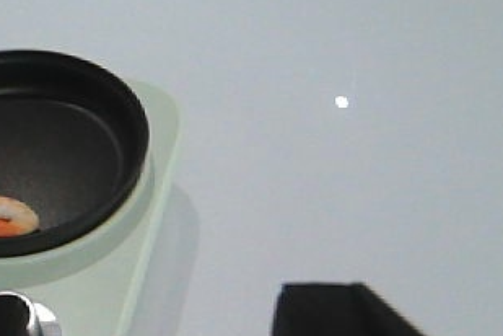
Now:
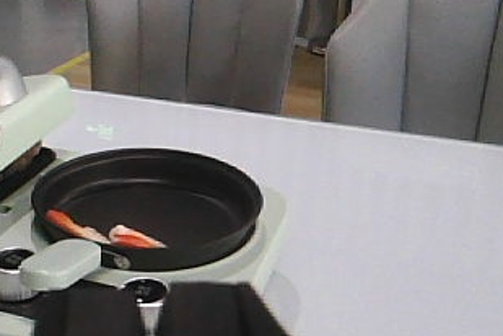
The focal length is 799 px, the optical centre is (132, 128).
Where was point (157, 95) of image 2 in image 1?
out of view
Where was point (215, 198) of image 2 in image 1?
[95, 111]
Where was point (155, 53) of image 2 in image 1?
out of view
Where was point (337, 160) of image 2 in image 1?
out of view
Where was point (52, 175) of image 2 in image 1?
out of view
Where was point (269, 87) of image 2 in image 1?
out of view
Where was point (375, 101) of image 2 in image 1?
out of view
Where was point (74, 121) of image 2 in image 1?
out of view
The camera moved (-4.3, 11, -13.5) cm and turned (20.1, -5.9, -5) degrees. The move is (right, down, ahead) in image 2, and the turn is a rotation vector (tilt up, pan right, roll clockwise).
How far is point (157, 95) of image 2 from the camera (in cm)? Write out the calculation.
Same point in image 1: out of view, so can't triangulate
Estimated depth ≈ 191.5 cm
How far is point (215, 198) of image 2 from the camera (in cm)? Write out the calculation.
Same point in image 1: (95, 111)
Lens distortion: small
Without the rotation = (95, 111) rotated by (-20.1, 5.9, 5) degrees = (167, 402)
Disparity in y = 402 - 198 = 204 px
Pixels from centre = 402 - 128 = 274 px
Depth = (focal length × move down - pixels from centre × move ahead) / disparity = (799 × 11 - 274 × (-13.5)) / 204 = (8789 - (-3699)) / 204 = 12488 / 204 = 61.2 cm
